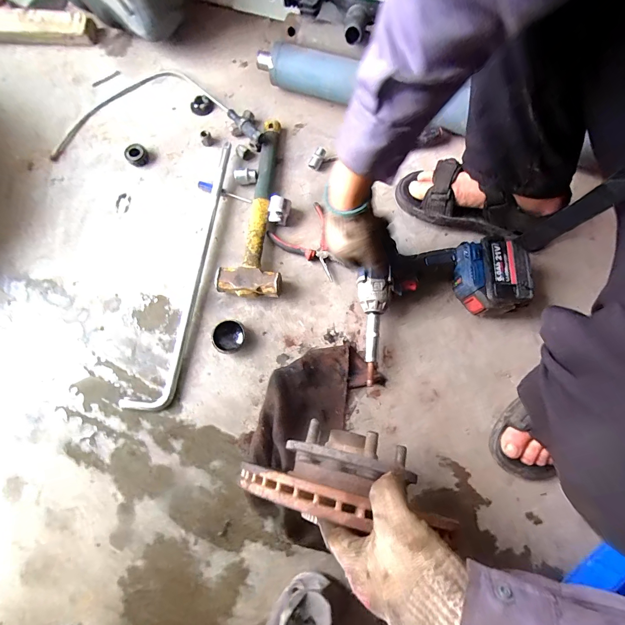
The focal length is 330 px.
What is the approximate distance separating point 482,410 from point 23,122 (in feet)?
3.594

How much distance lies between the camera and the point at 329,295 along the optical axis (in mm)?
581

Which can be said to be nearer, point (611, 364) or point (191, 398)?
point (611, 364)

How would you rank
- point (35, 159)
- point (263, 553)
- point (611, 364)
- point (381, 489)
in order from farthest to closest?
point (35, 159) > point (263, 553) > point (381, 489) > point (611, 364)

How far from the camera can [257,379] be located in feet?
1.812

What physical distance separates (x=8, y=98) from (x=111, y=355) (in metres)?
0.646

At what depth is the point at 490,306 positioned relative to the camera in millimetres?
508

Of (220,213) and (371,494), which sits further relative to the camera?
(220,213)

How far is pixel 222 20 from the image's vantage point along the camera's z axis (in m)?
0.709

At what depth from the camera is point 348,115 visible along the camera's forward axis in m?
0.347

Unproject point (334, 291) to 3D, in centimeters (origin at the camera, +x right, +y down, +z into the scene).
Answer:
(3.9, -3.7, 58.2)

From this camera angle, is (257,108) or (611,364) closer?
(611,364)

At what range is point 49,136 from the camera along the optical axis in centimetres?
71.3

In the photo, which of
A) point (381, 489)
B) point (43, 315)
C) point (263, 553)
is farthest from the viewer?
point (43, 315)

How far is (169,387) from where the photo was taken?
1.797ft

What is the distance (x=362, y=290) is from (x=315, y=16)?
0.534 metres

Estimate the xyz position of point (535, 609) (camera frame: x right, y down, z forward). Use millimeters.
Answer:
(144, 192, 211)

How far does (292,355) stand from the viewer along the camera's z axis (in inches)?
21.98

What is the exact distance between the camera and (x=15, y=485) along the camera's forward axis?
51.7 cm

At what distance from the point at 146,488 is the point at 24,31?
102.1 cm

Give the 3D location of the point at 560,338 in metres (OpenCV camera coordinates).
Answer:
(0.168, 0.018, 0.221)

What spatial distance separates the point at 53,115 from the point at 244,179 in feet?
1.511

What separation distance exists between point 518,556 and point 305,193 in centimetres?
68.7
